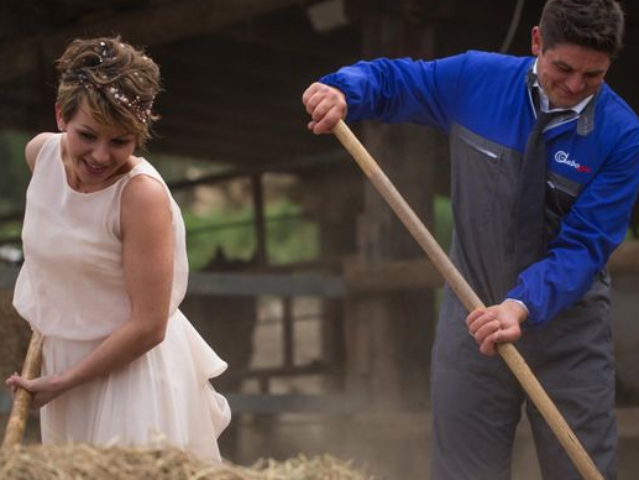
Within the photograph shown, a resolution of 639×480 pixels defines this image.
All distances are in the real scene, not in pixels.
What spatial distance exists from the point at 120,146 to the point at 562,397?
1666 millimetres

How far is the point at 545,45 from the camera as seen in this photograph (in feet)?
12.1

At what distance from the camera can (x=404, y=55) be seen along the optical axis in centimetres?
641

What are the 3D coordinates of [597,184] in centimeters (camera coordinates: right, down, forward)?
(84, -17, 380)

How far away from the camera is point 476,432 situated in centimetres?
400

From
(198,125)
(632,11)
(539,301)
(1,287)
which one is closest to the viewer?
(539,301)

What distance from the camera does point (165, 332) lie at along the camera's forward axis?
3.20 m

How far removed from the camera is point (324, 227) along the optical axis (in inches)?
433

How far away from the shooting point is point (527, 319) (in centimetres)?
367

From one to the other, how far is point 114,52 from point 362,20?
363cm

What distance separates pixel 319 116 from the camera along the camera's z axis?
12.5ft

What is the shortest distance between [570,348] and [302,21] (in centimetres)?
475

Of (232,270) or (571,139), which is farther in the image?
(232,270)

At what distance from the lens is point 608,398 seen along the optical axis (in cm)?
399

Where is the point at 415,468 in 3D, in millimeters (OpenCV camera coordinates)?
(511, 1208, 6612)

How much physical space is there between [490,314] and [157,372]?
38.3 inches

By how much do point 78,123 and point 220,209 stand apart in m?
32.3

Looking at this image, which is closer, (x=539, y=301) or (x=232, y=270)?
(x=539, y=301)

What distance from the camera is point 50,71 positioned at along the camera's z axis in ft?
26.1

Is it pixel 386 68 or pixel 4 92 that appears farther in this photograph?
pixel 4 92

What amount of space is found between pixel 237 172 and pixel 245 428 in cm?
196

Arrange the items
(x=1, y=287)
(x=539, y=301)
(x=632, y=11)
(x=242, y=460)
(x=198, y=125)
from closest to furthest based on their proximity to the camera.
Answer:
(x=539, y=301) < (x=1, y=287) < (x=632, y=11) < (x=242, y=460) < (x=198, y=125)

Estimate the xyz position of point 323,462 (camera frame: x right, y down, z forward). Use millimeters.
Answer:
(8, 472, 2658)
